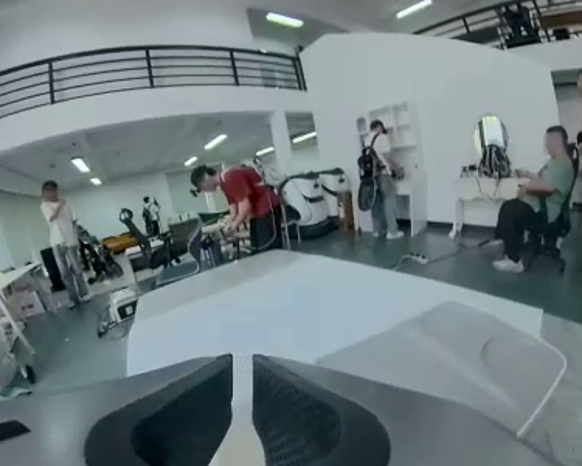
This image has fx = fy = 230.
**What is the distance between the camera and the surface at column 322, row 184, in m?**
3.949

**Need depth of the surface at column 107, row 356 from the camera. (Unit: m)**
1.360

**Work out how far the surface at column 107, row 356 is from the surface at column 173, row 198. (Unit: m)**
6.846

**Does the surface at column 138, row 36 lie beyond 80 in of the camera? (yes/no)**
Yes

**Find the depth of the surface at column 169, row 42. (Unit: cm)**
300.4

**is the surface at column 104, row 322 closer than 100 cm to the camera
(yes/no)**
No

